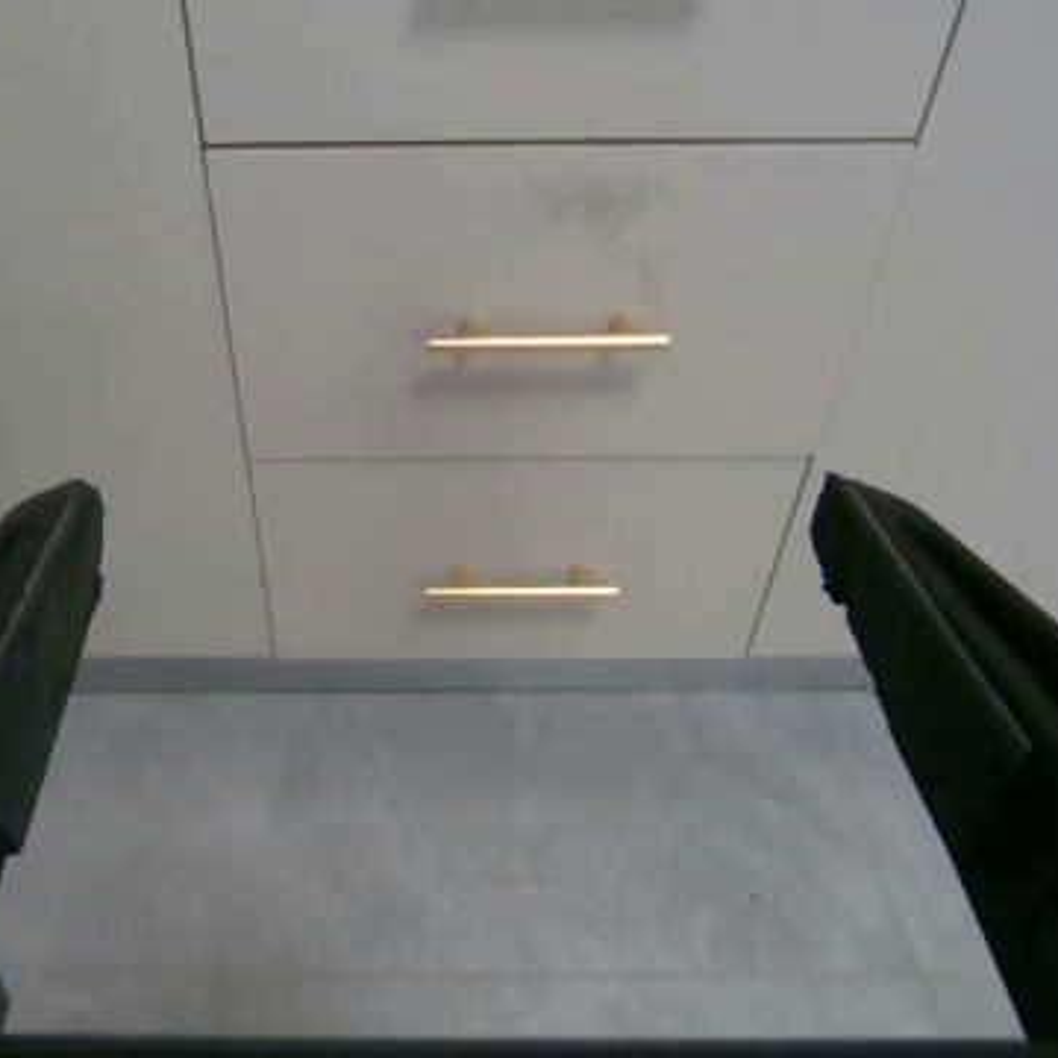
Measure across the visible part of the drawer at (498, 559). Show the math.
Real size: about 38.7 cm
Edges: (265, 559), (774, 559)
Size in the image = 774 - 265 = 509 px
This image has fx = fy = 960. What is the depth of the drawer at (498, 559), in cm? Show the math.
Distance = focal length * real size / size in the image = 960 * 38.7 / 509 = 73.0 cm
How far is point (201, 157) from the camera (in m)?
0.515
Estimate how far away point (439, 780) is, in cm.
77.0
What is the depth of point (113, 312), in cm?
58.2
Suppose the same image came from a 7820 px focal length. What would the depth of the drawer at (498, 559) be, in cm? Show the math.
Distance = focal length * real size / size in the image = 7820 * 38.7 / 509 = 594.6 cm
